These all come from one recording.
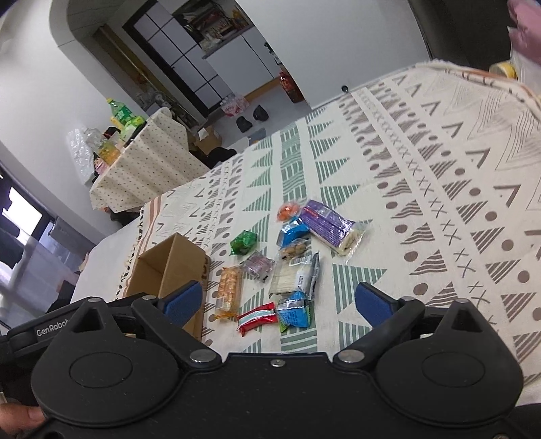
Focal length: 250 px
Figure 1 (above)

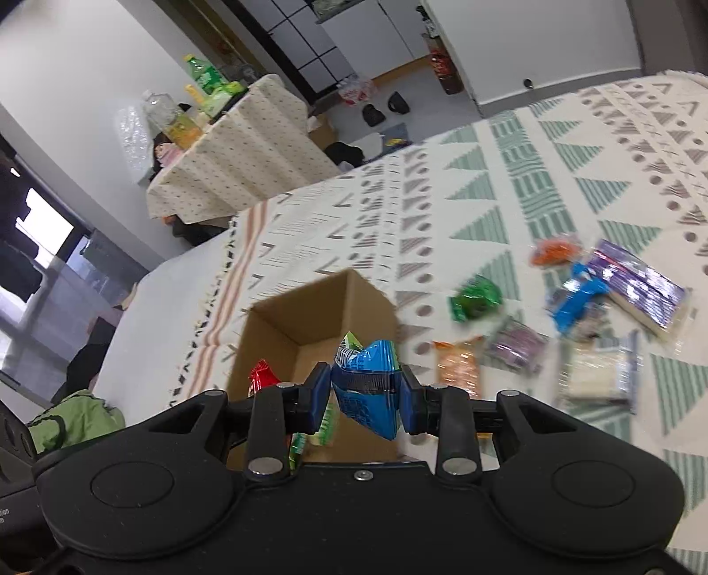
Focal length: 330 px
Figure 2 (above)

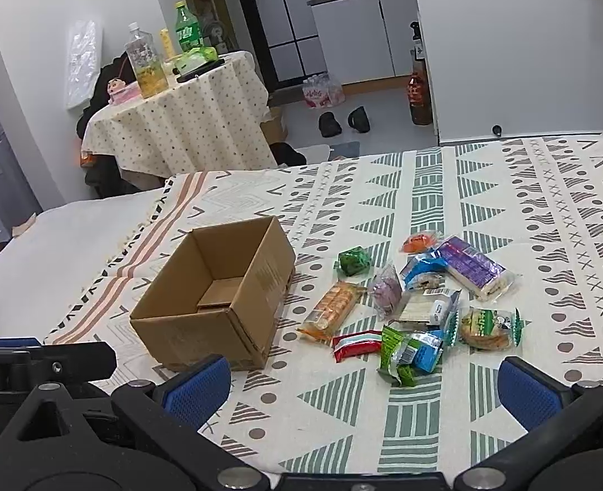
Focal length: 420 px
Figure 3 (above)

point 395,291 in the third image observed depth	48 cm
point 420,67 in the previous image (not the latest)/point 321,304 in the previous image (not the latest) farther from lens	Point 420,67 in the previous image (not the latest)
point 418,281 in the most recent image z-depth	48 cm
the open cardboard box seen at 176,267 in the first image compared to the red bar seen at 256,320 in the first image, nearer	The red bar
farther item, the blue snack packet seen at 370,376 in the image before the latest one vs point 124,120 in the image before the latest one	Point 124,120 in the image before the latest one
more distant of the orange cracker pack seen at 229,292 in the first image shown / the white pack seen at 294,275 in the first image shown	The orange cracker pack
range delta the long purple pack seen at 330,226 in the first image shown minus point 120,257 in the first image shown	-51 cm
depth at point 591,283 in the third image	41 cm
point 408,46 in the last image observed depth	258 cm
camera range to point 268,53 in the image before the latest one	252 cm
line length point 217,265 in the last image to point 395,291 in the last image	30 cm
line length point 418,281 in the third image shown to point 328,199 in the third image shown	36 cm
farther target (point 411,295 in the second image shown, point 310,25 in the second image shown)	Point 310,25 in the second image shown
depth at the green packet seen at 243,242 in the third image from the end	43 cm
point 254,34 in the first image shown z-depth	205 cm
